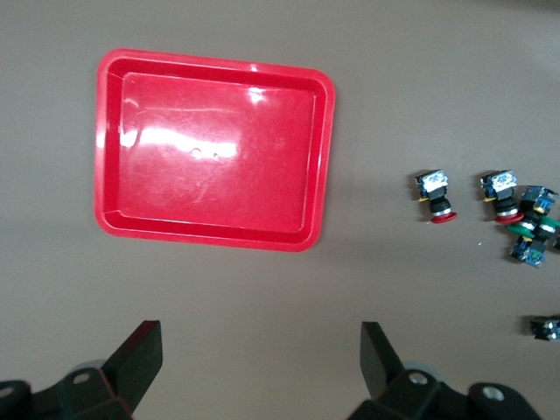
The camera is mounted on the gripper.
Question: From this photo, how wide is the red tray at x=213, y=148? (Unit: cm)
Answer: 33.0

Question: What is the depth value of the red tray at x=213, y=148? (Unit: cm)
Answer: 51.0

